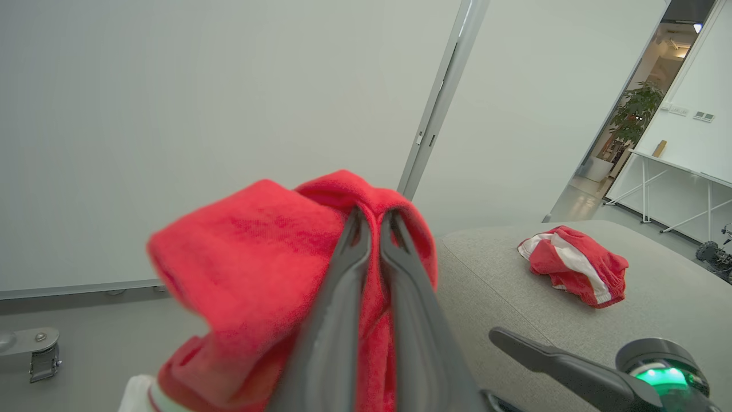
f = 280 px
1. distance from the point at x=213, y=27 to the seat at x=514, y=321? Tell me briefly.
~66.7 cm
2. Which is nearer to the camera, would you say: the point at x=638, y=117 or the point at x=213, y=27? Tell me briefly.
The point at x=213, y=27 sits closer.
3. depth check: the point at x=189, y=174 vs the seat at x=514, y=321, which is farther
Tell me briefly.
the point at x=189, y=174
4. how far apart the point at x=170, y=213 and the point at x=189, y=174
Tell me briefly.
I get 9.1 cm.
